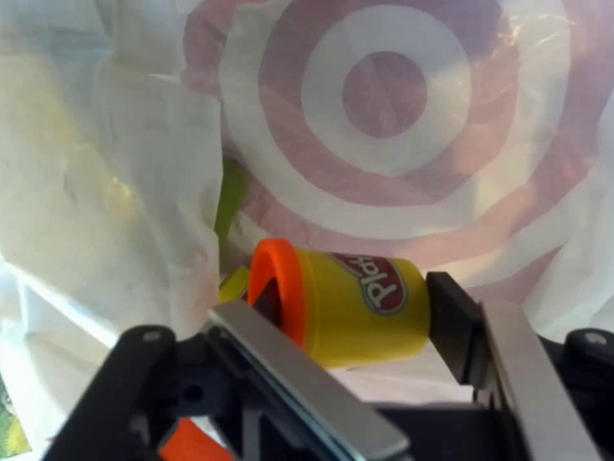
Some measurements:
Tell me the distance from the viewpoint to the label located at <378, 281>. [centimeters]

15.8

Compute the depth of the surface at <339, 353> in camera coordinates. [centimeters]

15.1

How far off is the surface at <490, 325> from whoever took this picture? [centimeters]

12.9

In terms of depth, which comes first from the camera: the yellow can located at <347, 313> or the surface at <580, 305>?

yellow can located at <347, 313>

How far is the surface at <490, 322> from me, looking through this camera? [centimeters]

13.1

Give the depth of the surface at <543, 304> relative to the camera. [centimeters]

29.2

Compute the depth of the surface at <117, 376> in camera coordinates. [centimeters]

9.3

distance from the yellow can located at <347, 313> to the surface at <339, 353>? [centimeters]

1.4

